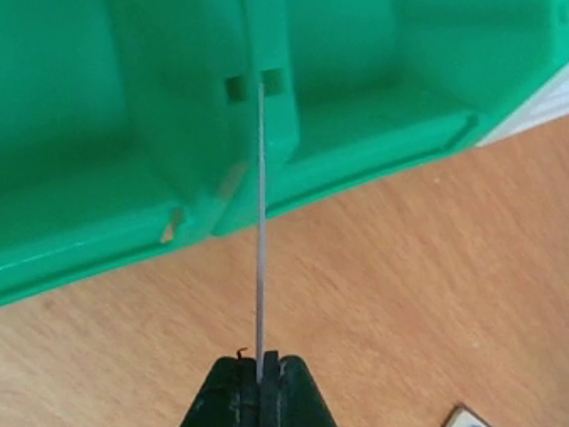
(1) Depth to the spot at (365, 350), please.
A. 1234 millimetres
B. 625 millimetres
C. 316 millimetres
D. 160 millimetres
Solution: C. 316 millimetres
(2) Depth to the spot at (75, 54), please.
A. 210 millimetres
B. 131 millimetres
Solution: A. 210 millimetres
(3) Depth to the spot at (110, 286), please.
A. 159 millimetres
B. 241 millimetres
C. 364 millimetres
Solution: B. 241 millimetres
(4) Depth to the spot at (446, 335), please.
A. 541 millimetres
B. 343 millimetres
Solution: B. 343 millimetres
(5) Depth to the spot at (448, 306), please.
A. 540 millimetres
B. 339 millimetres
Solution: B. 339 millimetres
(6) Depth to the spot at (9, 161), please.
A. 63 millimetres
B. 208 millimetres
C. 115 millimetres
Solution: B. 208 millimetres
